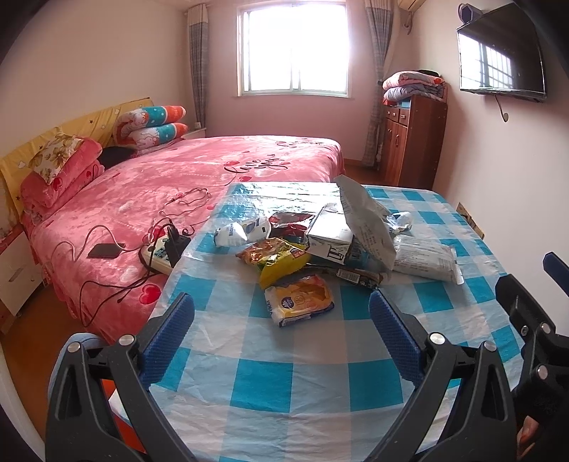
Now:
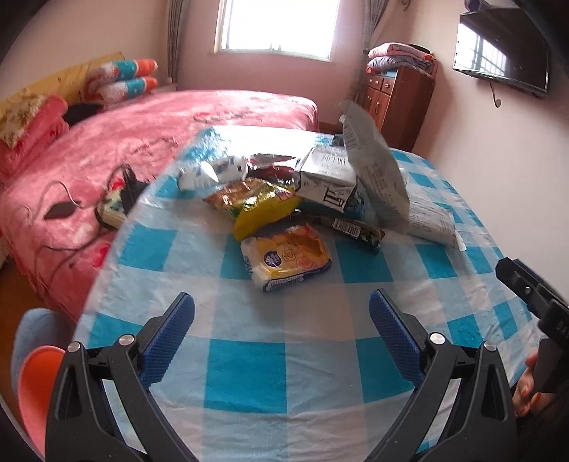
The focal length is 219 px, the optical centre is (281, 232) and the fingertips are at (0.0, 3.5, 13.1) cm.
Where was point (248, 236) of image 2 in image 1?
[269, 285]
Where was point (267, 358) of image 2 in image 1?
[279, 373]
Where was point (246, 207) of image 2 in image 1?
[268, 263]
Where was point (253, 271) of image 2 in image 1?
[273, 312]
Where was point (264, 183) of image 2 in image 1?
[283, 242]
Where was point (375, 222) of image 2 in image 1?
[377, 267]
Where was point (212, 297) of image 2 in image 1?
[241, 330]
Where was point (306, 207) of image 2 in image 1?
[315, 261]
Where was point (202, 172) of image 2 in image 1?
[233, 232]
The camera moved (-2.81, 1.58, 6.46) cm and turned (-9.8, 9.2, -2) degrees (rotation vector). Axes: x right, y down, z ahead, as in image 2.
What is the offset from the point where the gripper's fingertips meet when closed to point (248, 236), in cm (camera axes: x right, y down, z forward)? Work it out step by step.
Match in image 1: (269, 285)
Lens distortion: small
Corrected for the turn = (269, 285) rotated by (9.8, -9.2, 2) degrees = (233, 246)
Parallax in x = 233 - 248 = -15 px
Pixels from centre = 233 - 281 = -48 px
Depth = (focal length * move right - pixels from centre * move ahead) / parallax = (219 * (-2.81) - (-48) * 6.46) / (-15) = (-615.39 - (-310.08)) / (-15) = -305.31 / (-15) = 20.4 cm
Right of the camera = (x - centre x) * depth / focal length = (248 - 281) * 20.4 / 219 = -3.1 cm
Down from the camera = (y - centre y) * depth / focal length = (236 - 232) * 20.4 / 219 = 0.4 cm
Offset = (right, down, depth) - fingertips = (-3.1, 0.4, 20.4) - (0.0, 3.5, 13.1) = (-3.1, -3.1, 7.3) cm
Would the fingertips close on that exact spot? no
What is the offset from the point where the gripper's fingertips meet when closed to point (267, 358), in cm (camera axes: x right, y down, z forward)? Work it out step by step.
Match in image 1: (279, 373)
Lens distortion: too large to triangulate
Depth: about 14.0 cm
Right of the camera: about -1.0 cm
Down from the camera: about 9.2 cm
Offset = (right, down, depth) - fingertips = (-1.0, 9.2, 14.0) - (0.0, 3.5, 13.1) = (-1.0, 5.7, 0.9) cm
Would the fingertips close on that exact spot? no
